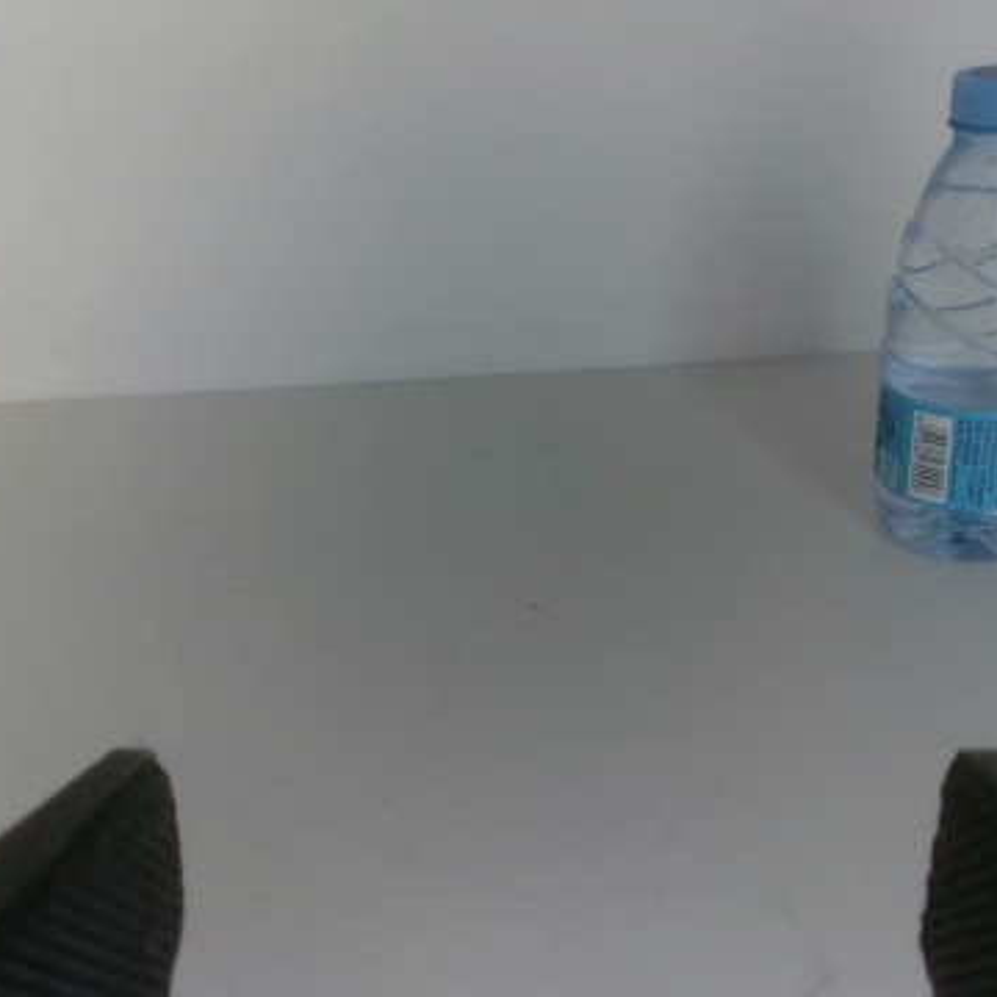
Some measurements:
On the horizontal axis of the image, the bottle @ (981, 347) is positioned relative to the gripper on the right.
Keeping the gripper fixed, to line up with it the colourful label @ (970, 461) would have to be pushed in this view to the left.
